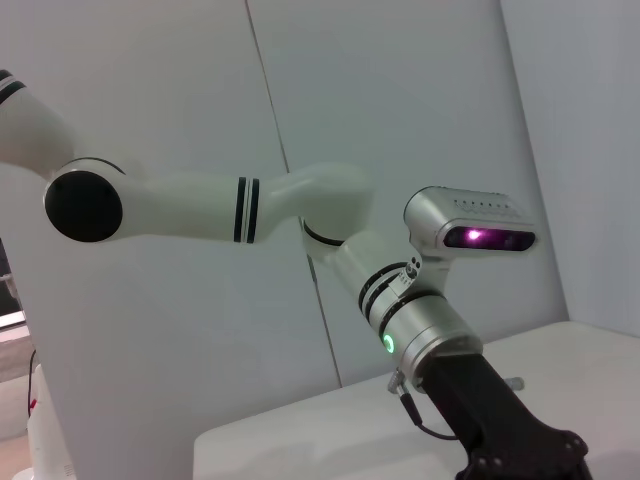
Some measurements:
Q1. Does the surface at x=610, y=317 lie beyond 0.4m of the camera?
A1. yes

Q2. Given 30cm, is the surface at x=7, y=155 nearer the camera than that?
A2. no

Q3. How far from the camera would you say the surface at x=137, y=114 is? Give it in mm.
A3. Close to 838mm.

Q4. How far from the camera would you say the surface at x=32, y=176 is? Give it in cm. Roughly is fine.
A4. Around 81cm.

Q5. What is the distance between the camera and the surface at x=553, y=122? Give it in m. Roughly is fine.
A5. Around 0.91m.

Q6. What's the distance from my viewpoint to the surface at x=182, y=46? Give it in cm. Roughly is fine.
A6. 85cm or so.

